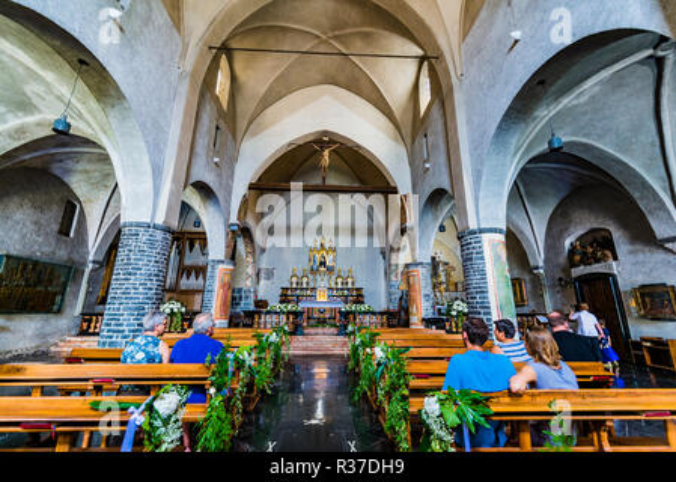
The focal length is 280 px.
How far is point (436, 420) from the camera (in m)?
1.704
